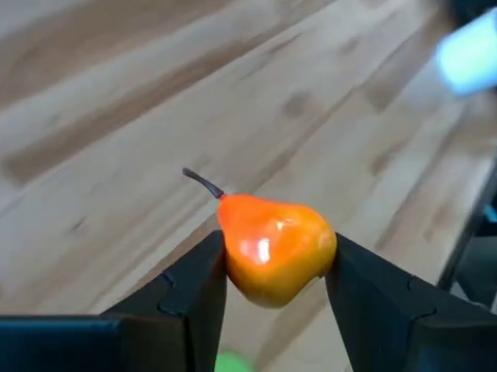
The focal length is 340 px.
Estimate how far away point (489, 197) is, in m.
0.48
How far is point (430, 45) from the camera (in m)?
0.47
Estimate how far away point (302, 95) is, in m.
0.32
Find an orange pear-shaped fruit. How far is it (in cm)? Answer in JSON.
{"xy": [275, 249], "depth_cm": 8.3}
